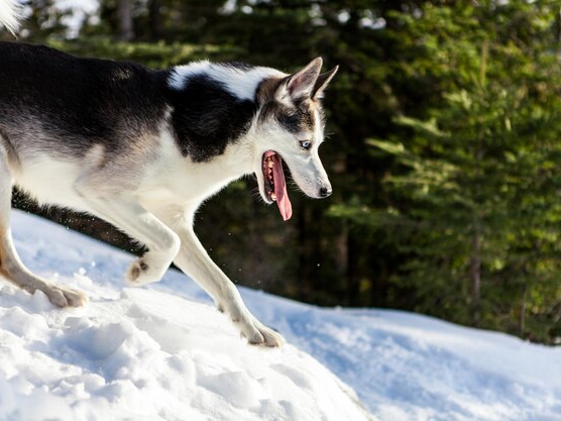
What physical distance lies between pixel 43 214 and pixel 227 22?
5524mm

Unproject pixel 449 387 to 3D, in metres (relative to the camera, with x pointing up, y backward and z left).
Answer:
(-1.32, -5.83, -1.26)

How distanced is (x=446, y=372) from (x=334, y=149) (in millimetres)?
11531

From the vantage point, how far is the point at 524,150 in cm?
1169

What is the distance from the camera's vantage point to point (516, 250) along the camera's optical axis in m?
12.6

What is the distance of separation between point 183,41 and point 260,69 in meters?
12.8

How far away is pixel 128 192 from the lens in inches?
156

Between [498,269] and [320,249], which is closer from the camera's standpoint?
[498,269]

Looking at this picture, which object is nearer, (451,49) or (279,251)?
(451,49)

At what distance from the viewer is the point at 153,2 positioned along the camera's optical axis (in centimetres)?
1802

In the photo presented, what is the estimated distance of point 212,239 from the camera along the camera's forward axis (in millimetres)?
17246

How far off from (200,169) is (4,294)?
3.83ft

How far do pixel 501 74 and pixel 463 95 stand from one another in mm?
2000

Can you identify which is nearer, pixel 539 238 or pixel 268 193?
pixel 268 193

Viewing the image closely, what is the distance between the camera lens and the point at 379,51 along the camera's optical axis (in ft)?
53.6

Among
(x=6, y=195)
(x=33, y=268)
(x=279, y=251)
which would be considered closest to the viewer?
(x=6, y=195)

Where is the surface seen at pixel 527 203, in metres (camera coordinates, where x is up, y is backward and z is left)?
(0.11, -11.79, -3.72)

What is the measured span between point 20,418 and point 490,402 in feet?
12.9

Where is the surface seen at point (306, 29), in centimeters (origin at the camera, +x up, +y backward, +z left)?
(382, -1643, -54)

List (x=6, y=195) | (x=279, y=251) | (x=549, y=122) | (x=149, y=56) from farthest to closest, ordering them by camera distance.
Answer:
1. (x=279, y=251)
2. (x=149, y=56)
3. (x=549, y=122)
4. (x=6, y=195)

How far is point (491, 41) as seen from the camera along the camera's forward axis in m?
13.9

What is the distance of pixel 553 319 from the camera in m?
12.6

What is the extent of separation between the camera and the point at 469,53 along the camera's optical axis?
41.6ft
